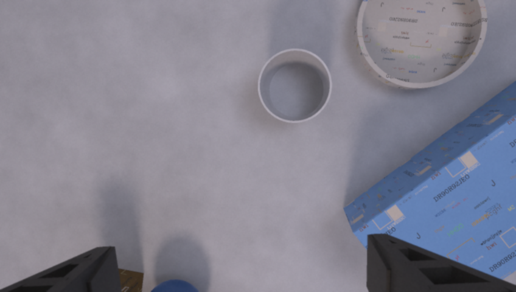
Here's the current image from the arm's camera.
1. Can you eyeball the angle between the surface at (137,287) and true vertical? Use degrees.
0
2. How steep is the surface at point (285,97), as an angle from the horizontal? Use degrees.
0
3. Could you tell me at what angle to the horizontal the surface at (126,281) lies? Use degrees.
90
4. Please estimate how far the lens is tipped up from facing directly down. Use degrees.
8
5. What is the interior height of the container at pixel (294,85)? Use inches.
2.1
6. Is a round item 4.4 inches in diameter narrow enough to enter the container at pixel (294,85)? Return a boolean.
false
